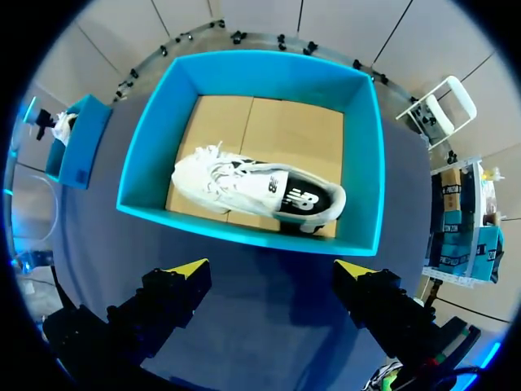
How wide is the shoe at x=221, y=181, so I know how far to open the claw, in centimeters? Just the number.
7.2
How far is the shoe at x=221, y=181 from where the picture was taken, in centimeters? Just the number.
23.7
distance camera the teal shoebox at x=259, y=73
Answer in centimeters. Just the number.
26.5
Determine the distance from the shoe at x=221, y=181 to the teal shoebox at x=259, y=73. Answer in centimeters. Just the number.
22.3
